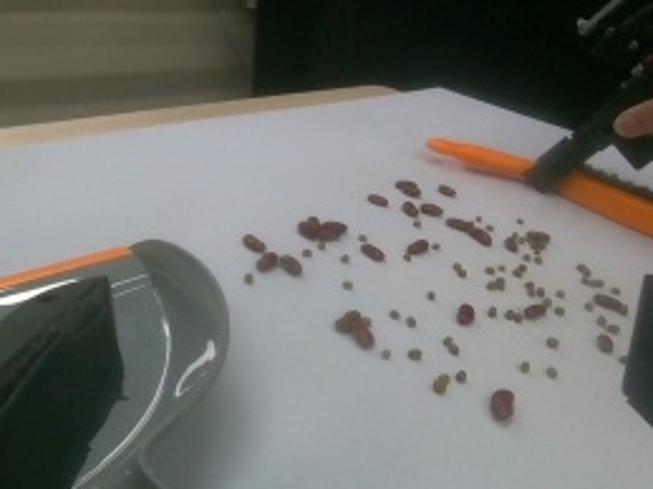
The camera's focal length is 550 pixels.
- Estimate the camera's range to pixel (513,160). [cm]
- roughly 45.3 cm
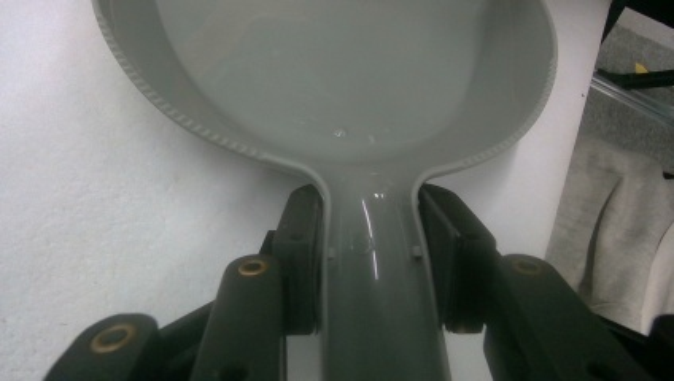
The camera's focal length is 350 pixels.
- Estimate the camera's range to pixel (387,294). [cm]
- roughly 8.2 cm
